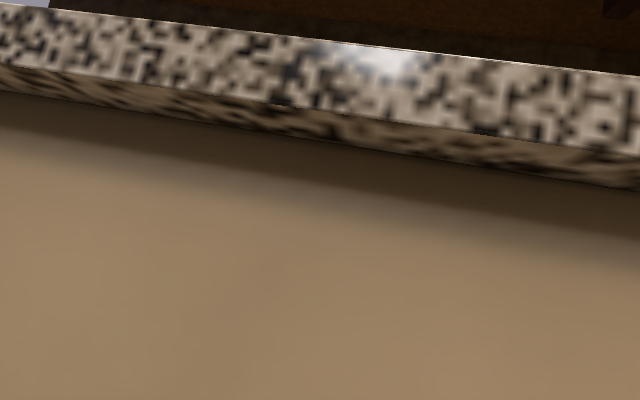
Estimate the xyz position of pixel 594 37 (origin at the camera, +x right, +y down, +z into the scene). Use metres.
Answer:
(3.644, -2.157, 4.794)

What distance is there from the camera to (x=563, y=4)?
4357 millimetres

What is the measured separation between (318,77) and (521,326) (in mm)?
178

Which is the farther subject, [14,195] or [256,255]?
[14,195]

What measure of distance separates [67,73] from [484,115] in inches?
9.08

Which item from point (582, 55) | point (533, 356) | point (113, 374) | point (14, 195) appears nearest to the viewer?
point (533, 356)

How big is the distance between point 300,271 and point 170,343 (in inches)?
3.70

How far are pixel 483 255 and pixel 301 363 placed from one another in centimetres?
12.5

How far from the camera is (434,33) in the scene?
17.367ft

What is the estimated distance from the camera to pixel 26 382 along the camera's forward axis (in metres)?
0.235

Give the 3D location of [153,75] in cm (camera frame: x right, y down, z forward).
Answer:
(-9.3, -6.9, 20.1)

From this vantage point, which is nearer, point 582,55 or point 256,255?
point 256,255

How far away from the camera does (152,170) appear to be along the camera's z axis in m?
0.247

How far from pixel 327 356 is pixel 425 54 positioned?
177 millimetres

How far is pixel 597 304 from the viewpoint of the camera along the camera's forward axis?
0.659 feet

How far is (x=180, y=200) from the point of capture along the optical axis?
0.241 m

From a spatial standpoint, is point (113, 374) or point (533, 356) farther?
point (113, 374)

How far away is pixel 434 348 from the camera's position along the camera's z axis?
0.208 meters

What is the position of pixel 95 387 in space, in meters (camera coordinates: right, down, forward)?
(-0.142, 0.119, 0.229)

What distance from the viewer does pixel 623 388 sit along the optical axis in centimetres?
19.3

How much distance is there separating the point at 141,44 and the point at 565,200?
26.1cm

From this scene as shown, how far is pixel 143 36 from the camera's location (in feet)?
0.675

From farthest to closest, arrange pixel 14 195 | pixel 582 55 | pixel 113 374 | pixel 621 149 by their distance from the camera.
pixel 582 55 > pixel 14 195 > pixel 113 374 > pixel 621 149
